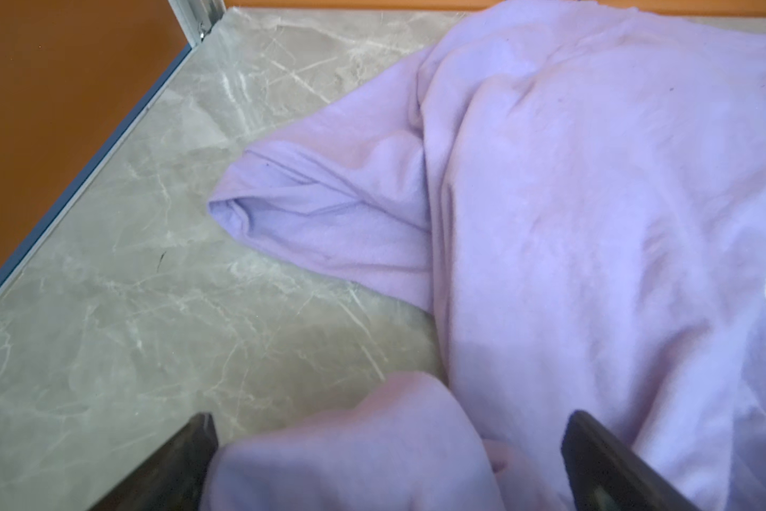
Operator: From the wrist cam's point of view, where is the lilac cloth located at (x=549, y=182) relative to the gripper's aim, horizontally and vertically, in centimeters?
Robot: right by 7.8 cm, then up by 2.8 cm
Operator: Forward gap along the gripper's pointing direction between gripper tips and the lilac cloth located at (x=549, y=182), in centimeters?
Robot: 10.4 cm
